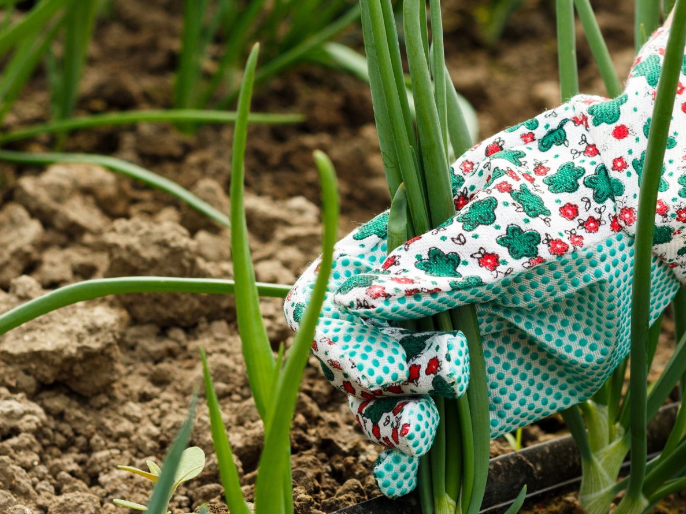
(1) Range to the dirt clod @ (69,347) (mm)? Roughly is fine. Use a full sentence.
Solution: Relative to the camera, the dirt clod @ (69,347) sits at a depth of 507 mm.
(2) At what distance from the camera does the gardening glove @ (548,257) appear (mm)? Roughly is fine. Use a full sentence.
Solution: In this image, the depth of the gardening glove @ (548,257) is roughly 396 mm.
(3) How far is the green sprout @ (182,476) from me, looking through this camera (mm)? Roughly is fine. Use a full sentence.
Solution: Along the camera's viewing axis, the green sprout @ (182,476) is 410 mm out.
